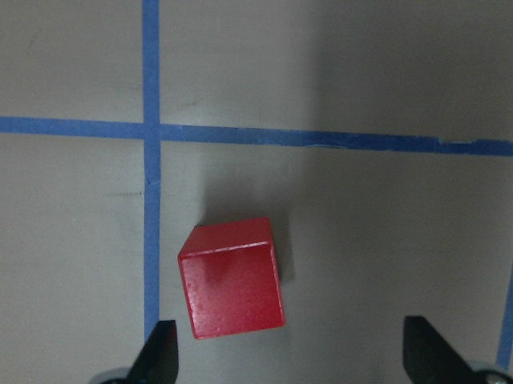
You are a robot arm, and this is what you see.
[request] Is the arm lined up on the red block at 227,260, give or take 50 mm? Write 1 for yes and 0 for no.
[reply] 1
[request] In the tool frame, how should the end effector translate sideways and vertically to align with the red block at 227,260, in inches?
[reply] 1.1 in to the left, 0.8 in up
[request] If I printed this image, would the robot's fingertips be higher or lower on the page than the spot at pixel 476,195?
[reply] lower
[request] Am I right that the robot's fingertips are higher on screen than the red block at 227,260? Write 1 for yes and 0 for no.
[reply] 0
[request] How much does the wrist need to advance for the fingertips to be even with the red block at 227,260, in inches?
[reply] 1.2 in
